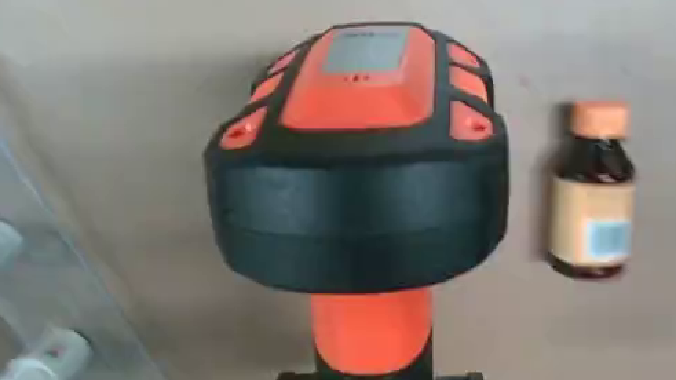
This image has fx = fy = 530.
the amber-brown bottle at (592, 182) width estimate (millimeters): 43
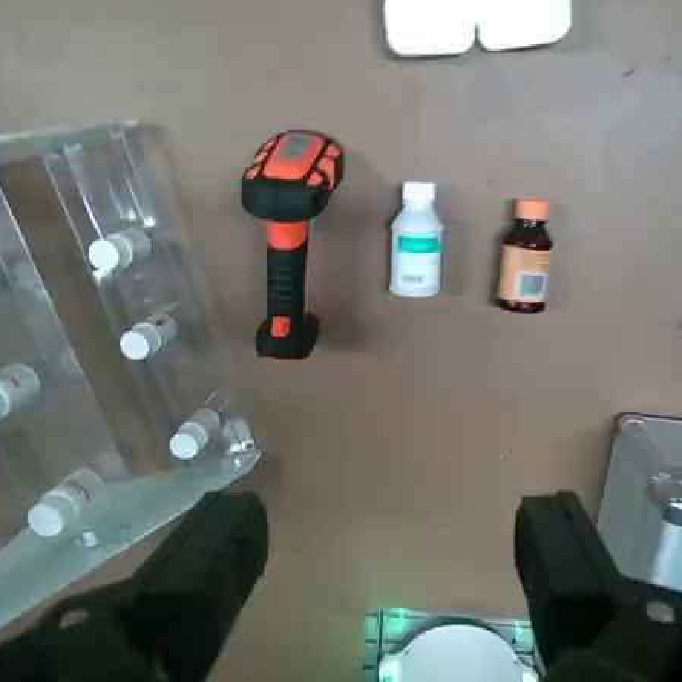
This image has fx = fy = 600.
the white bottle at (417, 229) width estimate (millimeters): 44
